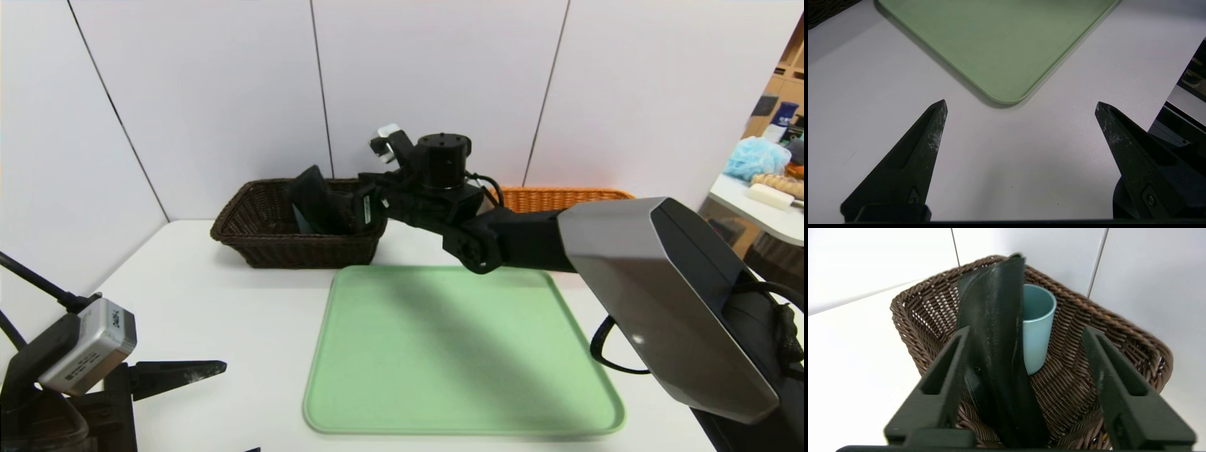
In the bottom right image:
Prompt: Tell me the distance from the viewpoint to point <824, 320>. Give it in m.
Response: 0.406

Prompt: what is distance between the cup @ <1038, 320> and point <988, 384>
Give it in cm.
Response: 8.3

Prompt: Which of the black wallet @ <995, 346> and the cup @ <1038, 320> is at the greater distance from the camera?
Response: cup

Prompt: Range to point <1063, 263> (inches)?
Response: 10.1

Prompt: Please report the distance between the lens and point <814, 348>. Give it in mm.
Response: 350

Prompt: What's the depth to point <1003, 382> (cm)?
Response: 17.0

